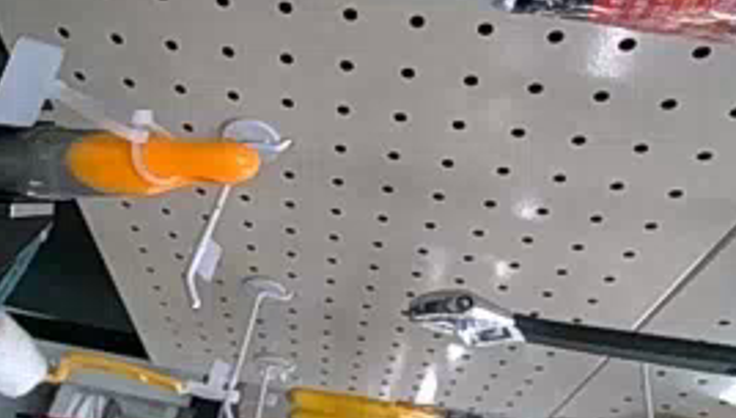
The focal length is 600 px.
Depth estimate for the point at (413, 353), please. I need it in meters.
0.520 m.

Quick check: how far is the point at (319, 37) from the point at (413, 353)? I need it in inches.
12.9 in.

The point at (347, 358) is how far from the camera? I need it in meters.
0.548 m.

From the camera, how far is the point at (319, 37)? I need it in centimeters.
26.5 cm.

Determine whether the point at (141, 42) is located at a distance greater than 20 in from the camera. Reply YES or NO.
NO.

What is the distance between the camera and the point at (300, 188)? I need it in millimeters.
356 mm.

